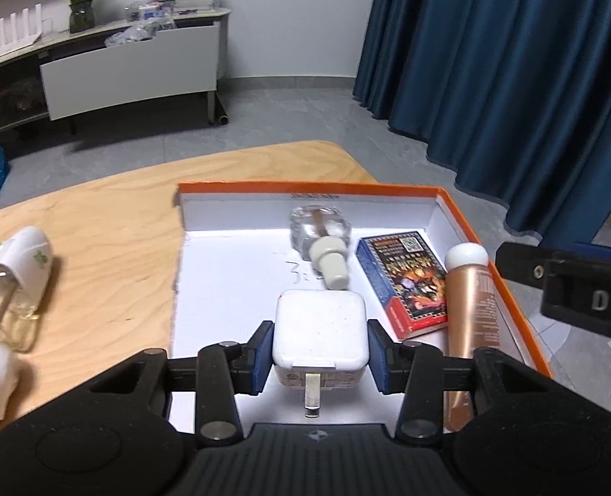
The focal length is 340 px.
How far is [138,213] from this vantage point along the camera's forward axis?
29.6cm

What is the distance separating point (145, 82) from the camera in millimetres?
936

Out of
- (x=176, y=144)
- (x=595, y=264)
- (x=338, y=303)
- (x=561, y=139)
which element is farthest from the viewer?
(x=176, y=144)

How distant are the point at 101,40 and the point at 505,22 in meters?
1.338

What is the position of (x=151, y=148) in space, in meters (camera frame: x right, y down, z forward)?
(-0.555, -0.355, 1.101)

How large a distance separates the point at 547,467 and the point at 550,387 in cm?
3.5

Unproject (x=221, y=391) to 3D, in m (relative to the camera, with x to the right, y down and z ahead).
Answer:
(-0.021, 0.035, 0.077)

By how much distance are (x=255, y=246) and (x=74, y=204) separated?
0.206 meters

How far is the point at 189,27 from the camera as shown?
939 mm

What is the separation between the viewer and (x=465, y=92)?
3.371ft

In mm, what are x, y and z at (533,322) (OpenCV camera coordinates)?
(598, 196, 736)

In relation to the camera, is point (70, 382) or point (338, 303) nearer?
point (338, 303)

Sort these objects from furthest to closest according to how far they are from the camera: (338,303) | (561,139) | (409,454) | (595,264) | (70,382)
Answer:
(561,139) → (70,382) → (338,303) → (595,264) → (409,454)

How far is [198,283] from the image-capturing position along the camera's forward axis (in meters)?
0.245

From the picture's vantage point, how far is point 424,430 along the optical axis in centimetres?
5.9

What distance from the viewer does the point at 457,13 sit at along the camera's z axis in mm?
962

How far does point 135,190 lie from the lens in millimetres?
319

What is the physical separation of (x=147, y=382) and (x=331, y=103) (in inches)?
64.88

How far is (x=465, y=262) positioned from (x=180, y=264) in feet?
0.700

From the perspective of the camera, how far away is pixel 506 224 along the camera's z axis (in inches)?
39.88

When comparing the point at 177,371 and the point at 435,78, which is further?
the point at 435,78

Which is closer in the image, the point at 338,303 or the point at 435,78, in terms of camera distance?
the point at 338,303
